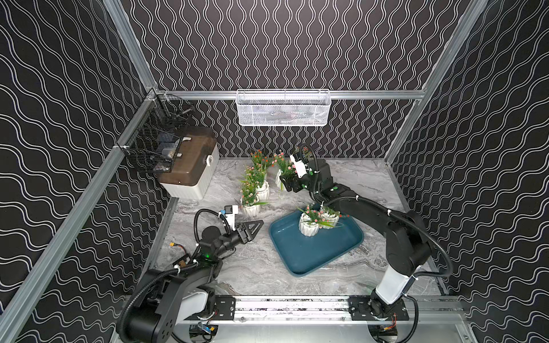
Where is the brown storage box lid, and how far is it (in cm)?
(194, 153), 96.9 cm
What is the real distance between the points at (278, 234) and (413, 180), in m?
0.709
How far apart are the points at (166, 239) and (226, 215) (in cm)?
36.8
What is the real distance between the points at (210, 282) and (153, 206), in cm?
50.7
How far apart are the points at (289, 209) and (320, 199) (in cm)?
36.3
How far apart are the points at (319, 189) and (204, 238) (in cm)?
38.8
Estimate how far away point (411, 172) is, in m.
1.060
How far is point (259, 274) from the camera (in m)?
0.834
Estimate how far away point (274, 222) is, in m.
0.901
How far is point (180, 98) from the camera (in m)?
0.938
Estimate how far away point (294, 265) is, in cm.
85.7
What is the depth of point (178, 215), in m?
0.998
